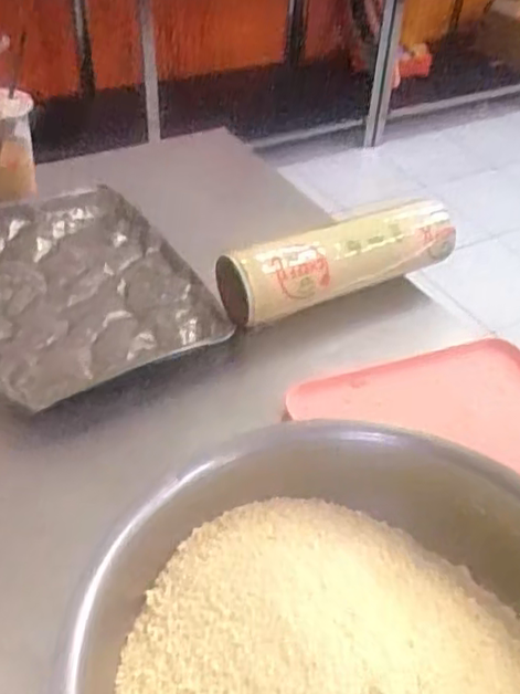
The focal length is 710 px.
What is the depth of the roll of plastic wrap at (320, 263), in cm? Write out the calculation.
Endpoints: (219, 295), (454, 224)
Physical size ≈ 31.3 cm
Size in pixels = √((454 − 219)² + (295 − 224)²) = 245 px
Distance from the camera = focal length × physical size / size in pixels = 710 × 31.3 / 245 = 90.7 cm
